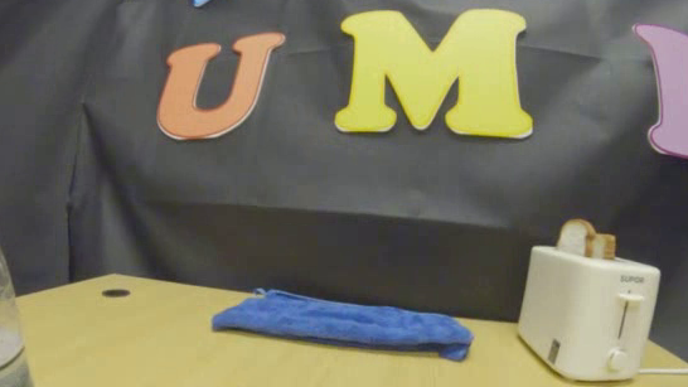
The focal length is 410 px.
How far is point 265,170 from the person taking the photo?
0.79 meters

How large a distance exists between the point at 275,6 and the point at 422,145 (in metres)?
0.56

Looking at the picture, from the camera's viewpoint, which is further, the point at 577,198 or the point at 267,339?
the point at 577,198

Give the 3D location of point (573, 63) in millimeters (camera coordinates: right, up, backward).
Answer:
(410, 300, -622)

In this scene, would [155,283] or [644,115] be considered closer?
[644,115]

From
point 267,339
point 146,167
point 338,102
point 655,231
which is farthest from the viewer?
point 146,167

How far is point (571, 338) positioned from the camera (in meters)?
0.39

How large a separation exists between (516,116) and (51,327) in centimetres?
84.1

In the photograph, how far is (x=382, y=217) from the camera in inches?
27.48

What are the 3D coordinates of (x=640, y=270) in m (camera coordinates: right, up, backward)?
(0.347, -0.077, -0.370)

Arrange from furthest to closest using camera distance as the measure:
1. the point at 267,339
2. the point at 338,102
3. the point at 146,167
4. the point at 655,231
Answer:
the point at 146,167 > the point at 338,102 > the point at 655,231 > the point at 267,339

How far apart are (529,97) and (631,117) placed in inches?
7.47

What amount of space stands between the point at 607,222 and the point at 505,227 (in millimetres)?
186

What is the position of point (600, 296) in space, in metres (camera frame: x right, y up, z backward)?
(0.295, -0.115, -0.379)

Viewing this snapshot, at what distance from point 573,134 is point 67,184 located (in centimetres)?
119.2

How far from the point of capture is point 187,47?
953 millimetres

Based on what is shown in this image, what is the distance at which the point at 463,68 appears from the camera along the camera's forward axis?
703 millimetres

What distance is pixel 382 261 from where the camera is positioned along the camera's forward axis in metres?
0.69

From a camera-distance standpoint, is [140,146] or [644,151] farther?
[140,146]

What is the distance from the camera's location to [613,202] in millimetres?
575

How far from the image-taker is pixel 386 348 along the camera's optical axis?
0.49m

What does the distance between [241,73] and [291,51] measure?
0.13 m

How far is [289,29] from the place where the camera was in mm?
861
